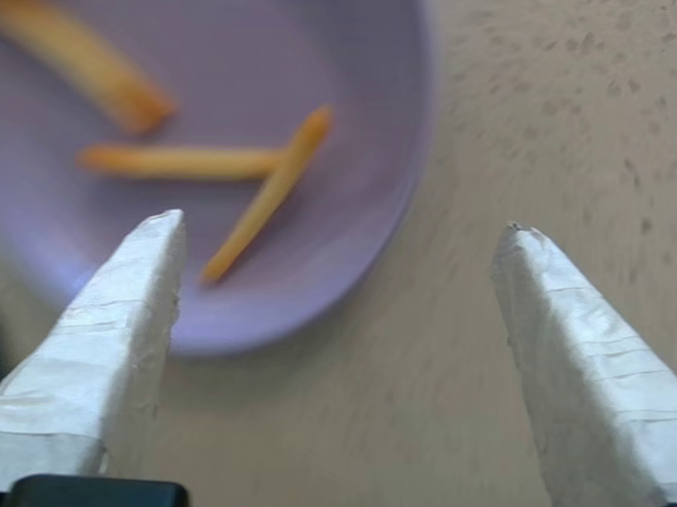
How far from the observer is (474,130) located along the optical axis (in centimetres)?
18.5

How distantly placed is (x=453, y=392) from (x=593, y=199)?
0.285 ft

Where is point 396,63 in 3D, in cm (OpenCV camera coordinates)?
(1.9, -6.4, 18.2)

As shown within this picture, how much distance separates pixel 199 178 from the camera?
0.22 m

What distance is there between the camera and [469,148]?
187 millimetres

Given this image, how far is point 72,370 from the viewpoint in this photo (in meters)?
0.07

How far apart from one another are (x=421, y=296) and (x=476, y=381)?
0.04 m

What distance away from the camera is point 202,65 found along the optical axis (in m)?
0.20

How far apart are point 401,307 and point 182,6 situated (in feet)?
0.47

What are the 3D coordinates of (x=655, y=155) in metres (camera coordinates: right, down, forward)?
(0.100, -0.031, 0.177)

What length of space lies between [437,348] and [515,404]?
37 millimetres

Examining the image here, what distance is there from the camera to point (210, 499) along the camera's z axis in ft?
0.83

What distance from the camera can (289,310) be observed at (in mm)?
208

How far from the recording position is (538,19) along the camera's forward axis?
0.17m

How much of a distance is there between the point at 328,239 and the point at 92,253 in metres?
0.11

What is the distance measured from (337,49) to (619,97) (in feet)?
0.30

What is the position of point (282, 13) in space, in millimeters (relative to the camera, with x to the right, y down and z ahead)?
(-21, -88, 195)

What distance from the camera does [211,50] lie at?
0.20 metres
